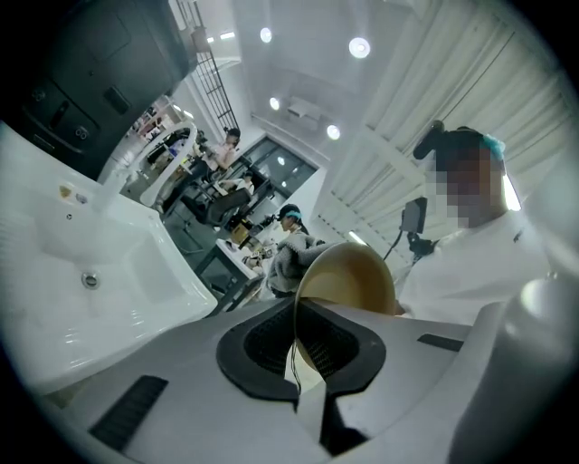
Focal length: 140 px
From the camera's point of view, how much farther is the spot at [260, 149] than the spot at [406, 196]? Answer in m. Roughly 3.41 m.
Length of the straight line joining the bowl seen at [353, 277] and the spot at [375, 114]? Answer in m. Roughly 1.95 m.
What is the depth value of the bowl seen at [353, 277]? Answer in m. Roughly 0.14 m.
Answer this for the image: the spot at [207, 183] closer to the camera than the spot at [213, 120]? Yes.
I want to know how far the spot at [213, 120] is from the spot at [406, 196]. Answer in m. Roughly 6.26 m.
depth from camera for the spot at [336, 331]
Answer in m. Roughly 0.06 m.
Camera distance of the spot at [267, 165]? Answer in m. Roughly 5.15 m.
